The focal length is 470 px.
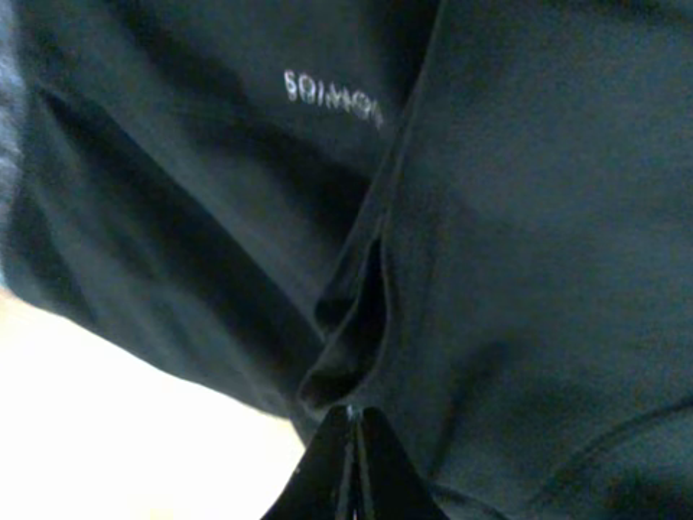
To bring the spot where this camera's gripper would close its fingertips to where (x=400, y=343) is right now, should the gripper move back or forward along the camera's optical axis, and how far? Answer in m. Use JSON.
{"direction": "forward", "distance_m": 0.059}

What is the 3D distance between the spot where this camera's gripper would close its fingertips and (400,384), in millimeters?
67

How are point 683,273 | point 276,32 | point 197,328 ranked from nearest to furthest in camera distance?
point 683,273
point 276,32
point 197,328

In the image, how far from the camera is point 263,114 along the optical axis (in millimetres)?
157

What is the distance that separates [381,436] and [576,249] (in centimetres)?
8.6

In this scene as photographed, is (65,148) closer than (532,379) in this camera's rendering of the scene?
No

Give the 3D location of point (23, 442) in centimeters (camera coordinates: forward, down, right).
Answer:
(34.1, 13.3, -23.4)

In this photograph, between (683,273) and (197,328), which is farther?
(197,328)

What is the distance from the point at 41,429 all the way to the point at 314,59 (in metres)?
0.320

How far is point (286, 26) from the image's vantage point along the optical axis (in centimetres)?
14.5

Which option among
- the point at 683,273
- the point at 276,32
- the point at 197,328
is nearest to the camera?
the point at 683,273

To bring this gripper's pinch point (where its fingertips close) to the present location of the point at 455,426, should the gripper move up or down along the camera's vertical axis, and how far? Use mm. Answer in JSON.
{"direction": "down", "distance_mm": 24}

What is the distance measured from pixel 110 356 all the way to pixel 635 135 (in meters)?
0.258

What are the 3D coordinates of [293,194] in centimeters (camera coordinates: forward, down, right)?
(15.5, -2.2, -1.7)

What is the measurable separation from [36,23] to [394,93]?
140 mm

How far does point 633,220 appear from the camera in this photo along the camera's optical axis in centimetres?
12.3

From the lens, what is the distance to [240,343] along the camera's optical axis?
16.4cm

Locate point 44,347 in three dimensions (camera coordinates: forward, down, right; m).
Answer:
(0.283, 0.053, -0.182)

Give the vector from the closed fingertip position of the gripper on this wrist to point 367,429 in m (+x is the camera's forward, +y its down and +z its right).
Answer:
(-0.015, -0.006, 0.002)

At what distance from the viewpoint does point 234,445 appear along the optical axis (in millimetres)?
232

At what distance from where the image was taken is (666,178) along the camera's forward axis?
11.8cm

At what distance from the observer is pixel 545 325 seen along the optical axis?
14.2 centimetres

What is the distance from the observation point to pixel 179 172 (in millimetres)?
170

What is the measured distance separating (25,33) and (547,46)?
0.185 m

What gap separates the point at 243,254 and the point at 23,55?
11.6 centimetres

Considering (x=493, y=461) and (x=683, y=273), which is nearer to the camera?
(x=683, y=273)

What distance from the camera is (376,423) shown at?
82 millimetres
